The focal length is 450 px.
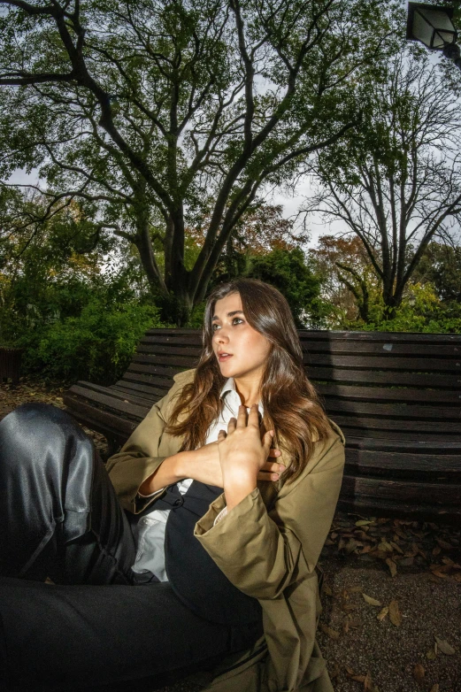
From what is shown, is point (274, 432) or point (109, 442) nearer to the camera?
point (274, 432)

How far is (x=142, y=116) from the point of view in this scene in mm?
15456

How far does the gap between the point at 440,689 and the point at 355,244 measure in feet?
48.7

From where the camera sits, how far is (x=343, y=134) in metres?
13.3

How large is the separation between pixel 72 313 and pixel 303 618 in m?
8.68

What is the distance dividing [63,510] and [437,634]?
189 cm

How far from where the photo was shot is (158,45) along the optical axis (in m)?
13.8

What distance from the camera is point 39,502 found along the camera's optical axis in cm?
140

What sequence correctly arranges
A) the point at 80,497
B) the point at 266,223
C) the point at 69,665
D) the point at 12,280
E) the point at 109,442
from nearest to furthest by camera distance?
the point at 69,665 < the point at 80,497 < the point at 109,442 < the point at 12,280 < the point at 266,223

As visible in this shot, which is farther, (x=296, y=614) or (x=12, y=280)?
(x=12, y=280)

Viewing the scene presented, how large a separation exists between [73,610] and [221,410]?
0.96 metres

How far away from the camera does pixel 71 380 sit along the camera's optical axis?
7.84 m

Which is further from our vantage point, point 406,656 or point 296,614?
point 406,656

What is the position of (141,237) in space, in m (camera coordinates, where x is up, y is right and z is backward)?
(3.65, -3.01, -15.31)

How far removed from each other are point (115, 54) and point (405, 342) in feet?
48.4

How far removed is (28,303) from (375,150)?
9.86 metres

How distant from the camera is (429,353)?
119 inches

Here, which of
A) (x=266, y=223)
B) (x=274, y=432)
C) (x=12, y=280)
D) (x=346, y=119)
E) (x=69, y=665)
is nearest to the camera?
(x=69, y=665)

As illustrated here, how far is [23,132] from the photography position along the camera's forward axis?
13781 millimetres

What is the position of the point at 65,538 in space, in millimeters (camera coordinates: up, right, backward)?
(-612, -526, -1447)

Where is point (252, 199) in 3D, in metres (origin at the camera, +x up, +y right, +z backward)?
(4.90, 0.74, -15.21)

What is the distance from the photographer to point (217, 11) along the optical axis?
13.2 meters

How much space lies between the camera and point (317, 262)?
15.6 m
